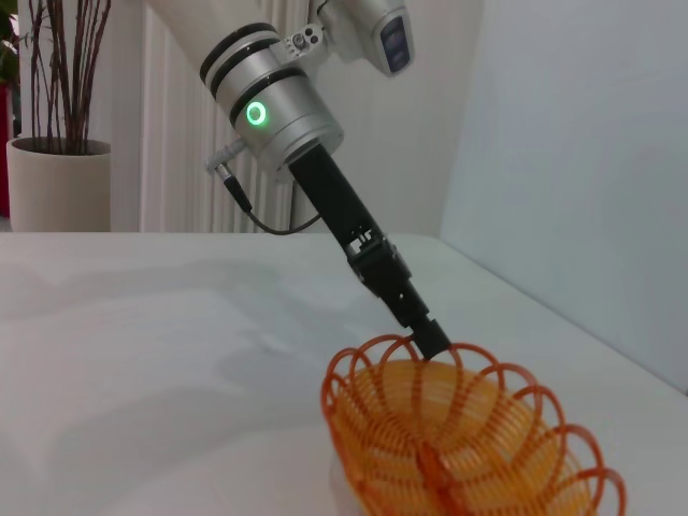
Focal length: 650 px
How far is the pale plant pot at (x=54, y=184) from me, looking through this camera (feet)? Reply in plain English.

Depth: 6.5 feet.

What's the distance from my viewpoint to the spot at (x=172, y=170) (feet)? Reply in plain English.

5.5 feet or so.

Estimate the distance between the camera and the spot at (x=160, y=182). Give it in feet. Reply in plain English.

The spot at (x=160, y=182) sits about 5.6 feet away.

